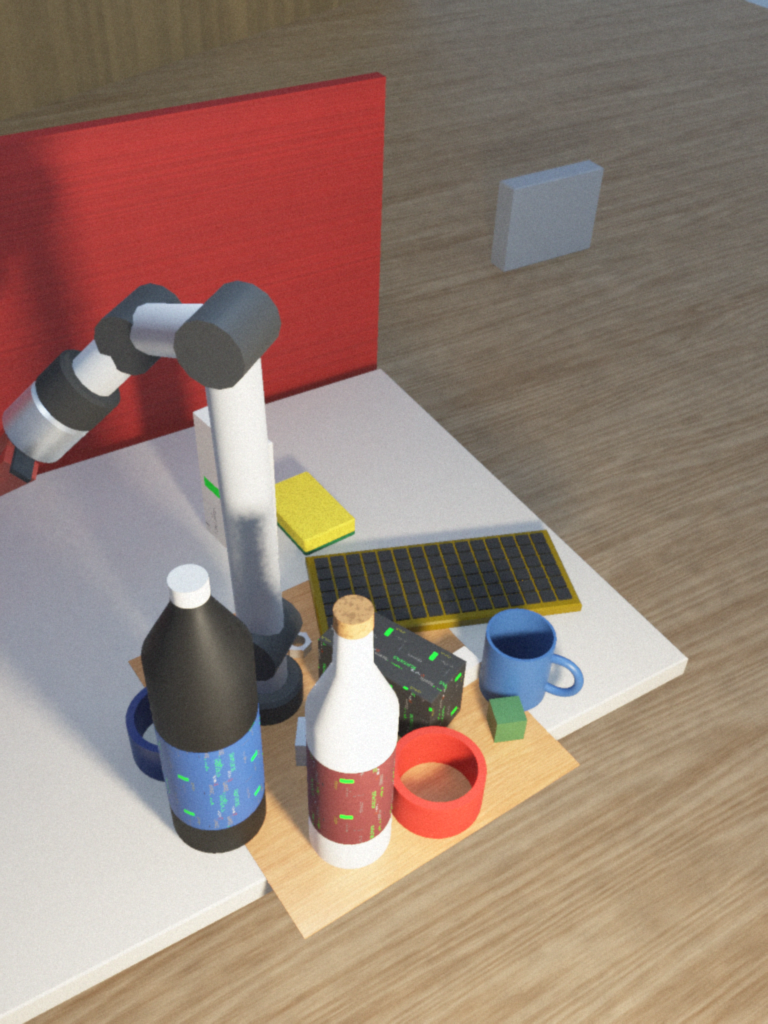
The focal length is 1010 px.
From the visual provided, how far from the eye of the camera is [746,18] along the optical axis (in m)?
5.282

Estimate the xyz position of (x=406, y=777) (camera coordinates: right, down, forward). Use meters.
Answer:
(0.022, 0.260, 0.985)

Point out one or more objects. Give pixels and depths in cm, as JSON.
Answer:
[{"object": "cube", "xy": [506, 719], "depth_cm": 100.3}, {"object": "bottle", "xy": [206, 716], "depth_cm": 78.6}]

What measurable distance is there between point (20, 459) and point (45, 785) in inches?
12.33

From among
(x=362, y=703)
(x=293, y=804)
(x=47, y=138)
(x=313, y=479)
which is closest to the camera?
(x=362, y=703)

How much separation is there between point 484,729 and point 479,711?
0.023 metres

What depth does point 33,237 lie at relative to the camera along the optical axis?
1157 mm

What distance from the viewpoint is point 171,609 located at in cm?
75.5

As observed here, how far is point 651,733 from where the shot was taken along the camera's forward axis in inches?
71.85

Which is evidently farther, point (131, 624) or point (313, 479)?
point (313, 479)

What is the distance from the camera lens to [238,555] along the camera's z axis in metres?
0.890

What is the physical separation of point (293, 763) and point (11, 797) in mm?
268

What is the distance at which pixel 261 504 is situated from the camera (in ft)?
2.809

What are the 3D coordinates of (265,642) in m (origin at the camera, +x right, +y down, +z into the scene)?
(-0.112, 0.123, 0.952)

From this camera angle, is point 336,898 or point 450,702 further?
point 450,702

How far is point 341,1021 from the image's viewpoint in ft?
4.700

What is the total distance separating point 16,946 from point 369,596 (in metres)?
0.495

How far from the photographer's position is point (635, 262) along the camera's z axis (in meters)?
3.191
